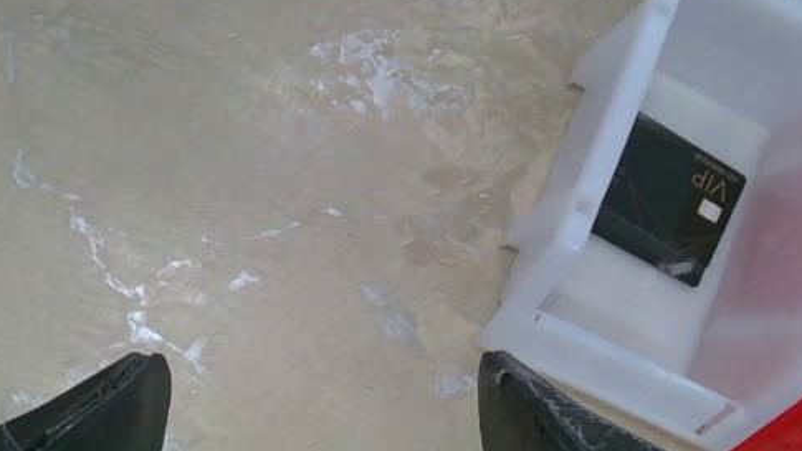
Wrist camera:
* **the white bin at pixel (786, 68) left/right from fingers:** Right: 20.1 centimeters
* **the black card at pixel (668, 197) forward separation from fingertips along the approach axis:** 17.0 centimeters
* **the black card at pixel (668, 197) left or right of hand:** Right
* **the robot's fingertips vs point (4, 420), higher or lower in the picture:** Higher
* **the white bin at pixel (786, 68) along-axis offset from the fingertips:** 19.2 centimeters
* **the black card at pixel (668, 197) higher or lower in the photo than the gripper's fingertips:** Higher
